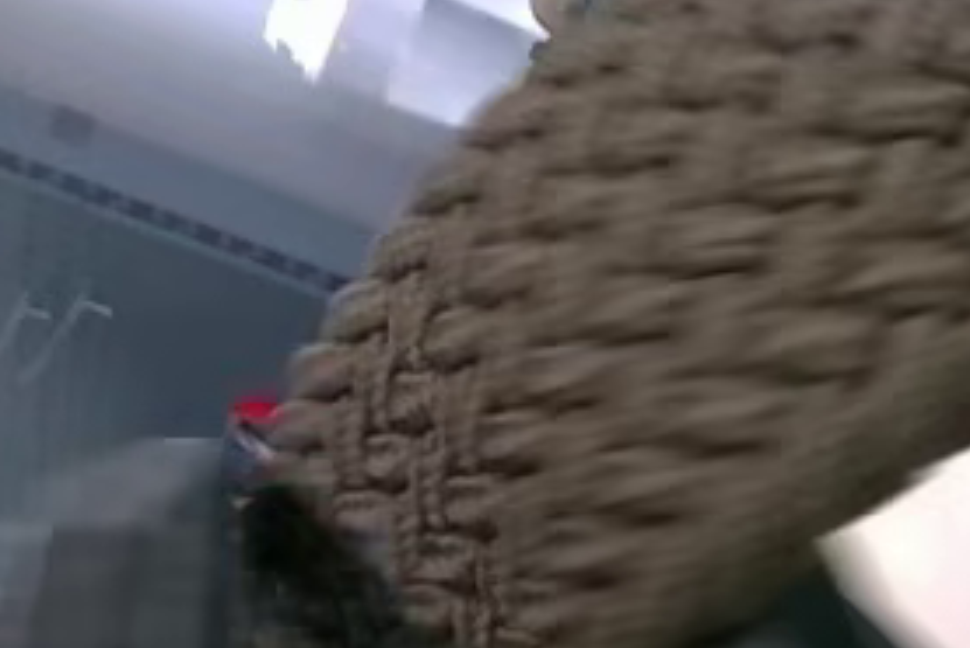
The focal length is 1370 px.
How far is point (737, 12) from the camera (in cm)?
7.1
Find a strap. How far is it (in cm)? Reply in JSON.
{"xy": [859, 215], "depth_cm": 6.6}
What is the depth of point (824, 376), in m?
0.07
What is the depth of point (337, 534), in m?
0.08
